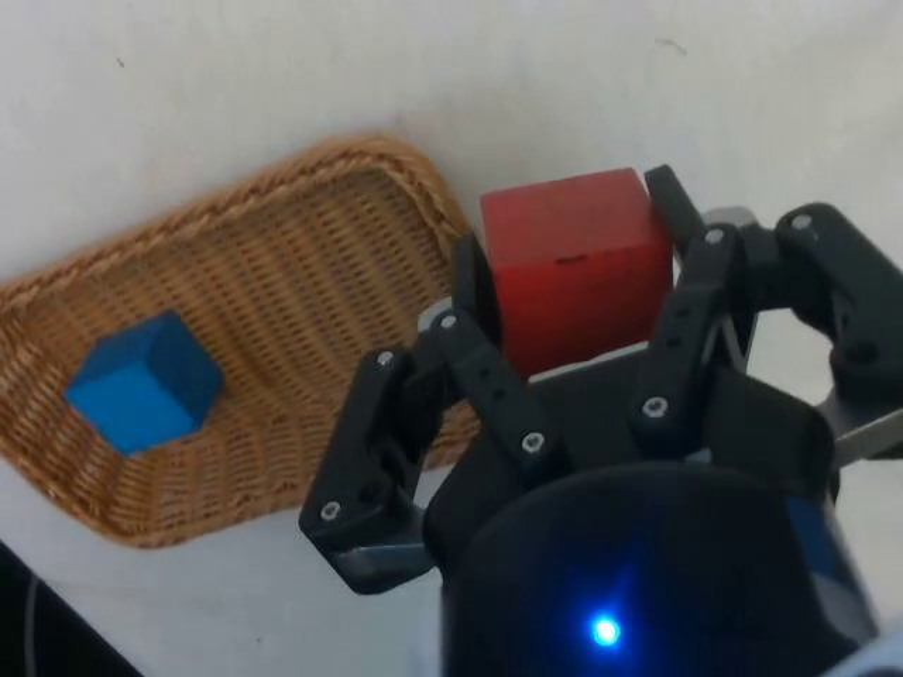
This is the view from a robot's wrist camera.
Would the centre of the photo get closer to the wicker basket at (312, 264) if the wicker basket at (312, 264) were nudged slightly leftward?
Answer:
no
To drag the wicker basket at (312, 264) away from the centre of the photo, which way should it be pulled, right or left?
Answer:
left
